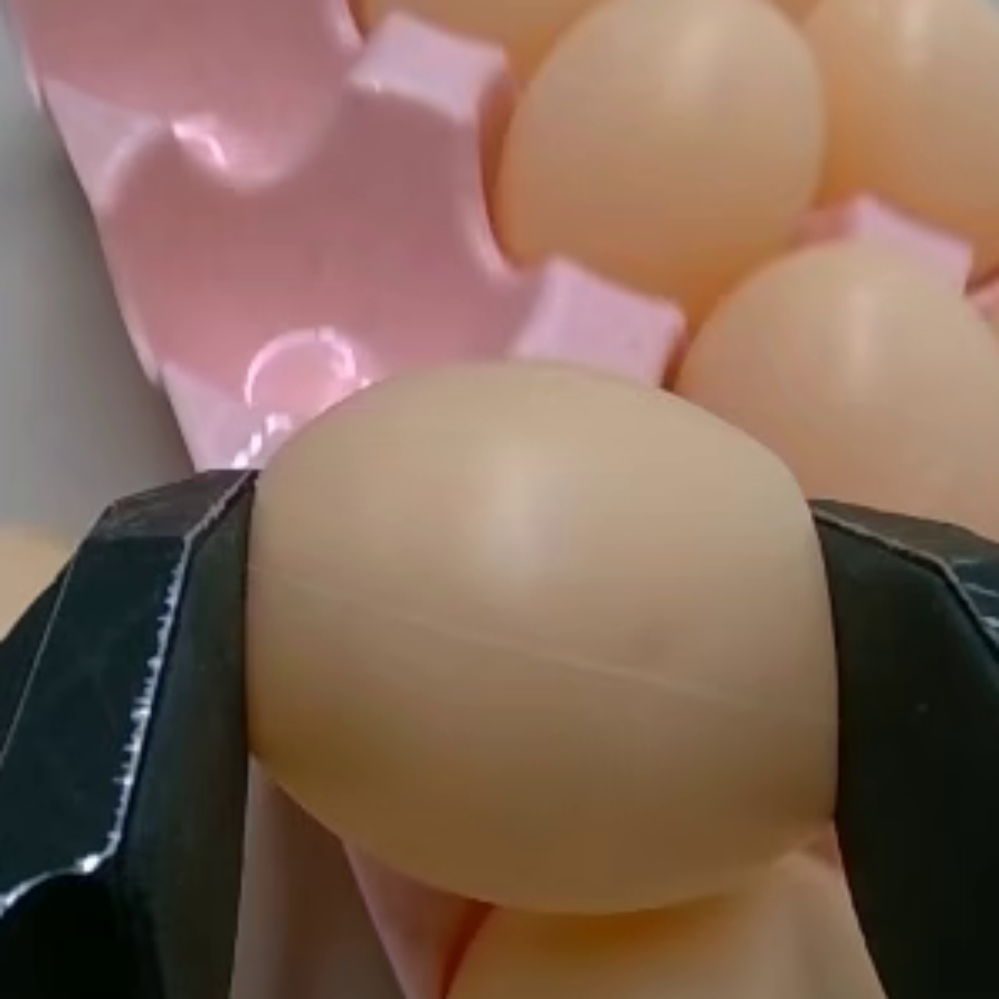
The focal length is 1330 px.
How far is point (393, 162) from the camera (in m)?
0.162
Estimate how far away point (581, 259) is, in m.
0.155
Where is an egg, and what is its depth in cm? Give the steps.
Position in the image: (541, 648)
Edge pixels: (249, 636), (829, 636)
Span in the image = 829 - 249 = 580 px
Actual span: about 3.8 cm
Depth = focal length * actual span / span in the image = 1330 * 3.8 / 580 = 8.7 cm
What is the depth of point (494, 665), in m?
0.082
